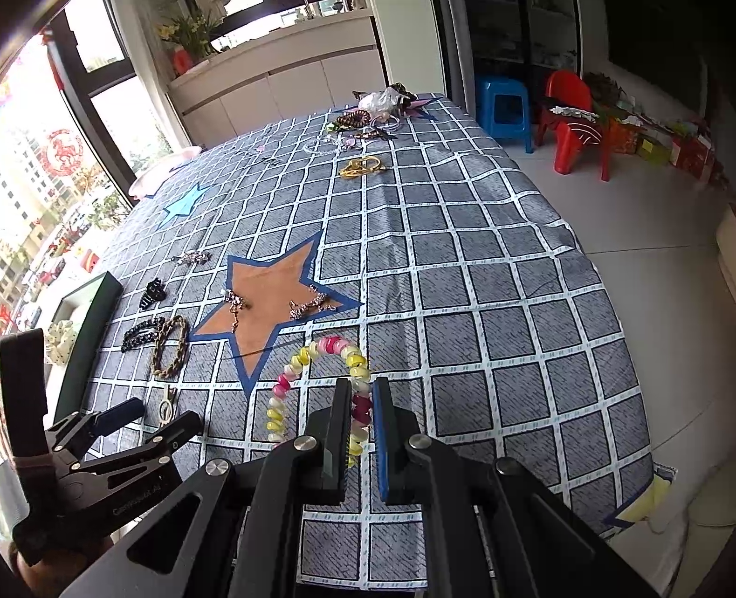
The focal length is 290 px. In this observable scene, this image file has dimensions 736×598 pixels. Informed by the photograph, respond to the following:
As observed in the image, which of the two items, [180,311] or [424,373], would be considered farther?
[180,311]

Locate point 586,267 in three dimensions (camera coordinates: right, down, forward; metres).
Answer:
(0.180, -0.029, 0.186)

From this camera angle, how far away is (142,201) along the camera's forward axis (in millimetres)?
530

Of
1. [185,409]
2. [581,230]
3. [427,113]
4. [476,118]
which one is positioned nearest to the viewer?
[185,409]

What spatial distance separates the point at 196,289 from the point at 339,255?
0.514 ft

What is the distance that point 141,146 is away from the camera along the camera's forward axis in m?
1.054

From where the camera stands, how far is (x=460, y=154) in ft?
1.004

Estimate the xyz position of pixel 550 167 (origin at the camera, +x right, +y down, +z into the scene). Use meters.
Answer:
(1.024, -0.751, 1.248)

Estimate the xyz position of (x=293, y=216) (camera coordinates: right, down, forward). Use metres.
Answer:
(-0.081, -0.091, 0.300)

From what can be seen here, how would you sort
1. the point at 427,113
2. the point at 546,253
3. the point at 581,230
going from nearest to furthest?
the point at 546,253 < the point at 427,113 < the point at 581,230

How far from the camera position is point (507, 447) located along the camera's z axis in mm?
135

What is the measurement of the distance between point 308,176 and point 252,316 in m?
0.219

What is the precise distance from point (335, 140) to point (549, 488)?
496mm

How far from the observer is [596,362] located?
147 mm

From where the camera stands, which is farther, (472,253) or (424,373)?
(472,253)

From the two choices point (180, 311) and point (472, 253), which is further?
point (180, 311)

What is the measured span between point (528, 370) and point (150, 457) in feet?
0.779

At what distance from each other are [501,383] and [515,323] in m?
0.045

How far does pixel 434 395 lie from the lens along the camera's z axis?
16.3 cm

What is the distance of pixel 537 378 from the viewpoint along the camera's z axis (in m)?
0.155

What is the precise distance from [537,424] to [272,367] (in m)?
0.182

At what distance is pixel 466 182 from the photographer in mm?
291

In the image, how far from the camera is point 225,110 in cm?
120.1
